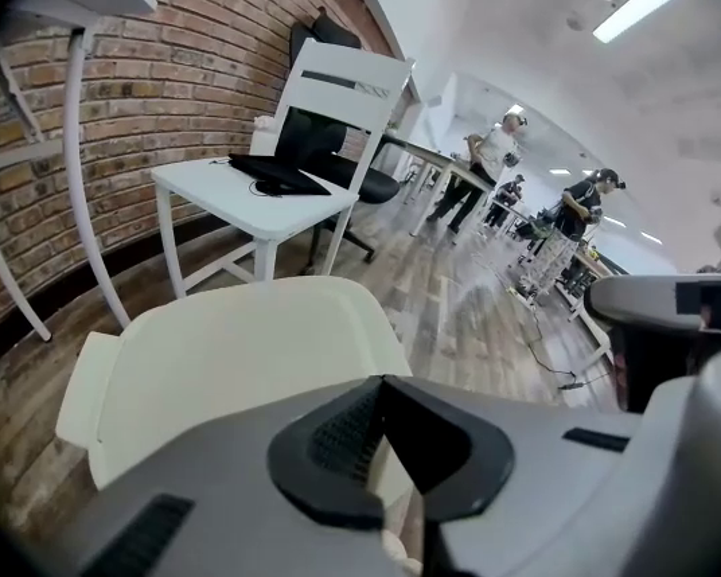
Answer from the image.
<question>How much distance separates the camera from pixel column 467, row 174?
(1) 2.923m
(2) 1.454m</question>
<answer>(2)</answer>
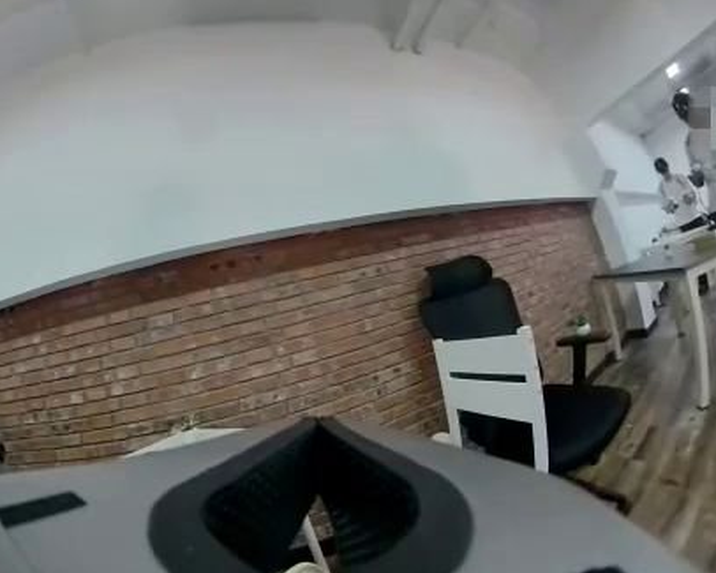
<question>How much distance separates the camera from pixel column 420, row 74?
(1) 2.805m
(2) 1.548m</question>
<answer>(2)</answer>
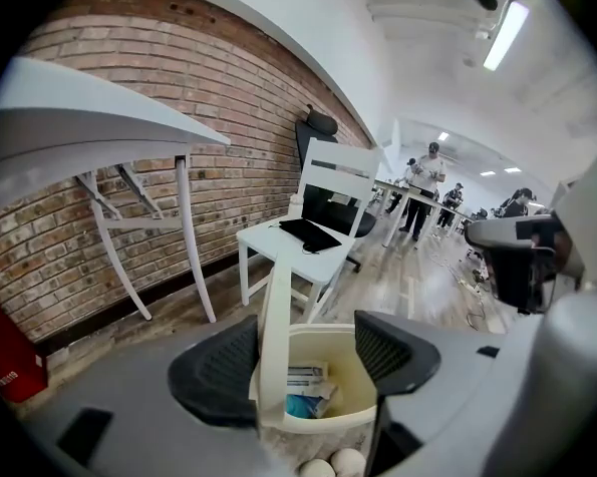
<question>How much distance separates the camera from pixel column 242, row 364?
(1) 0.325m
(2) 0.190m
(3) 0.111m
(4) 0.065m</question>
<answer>(4)</answer>
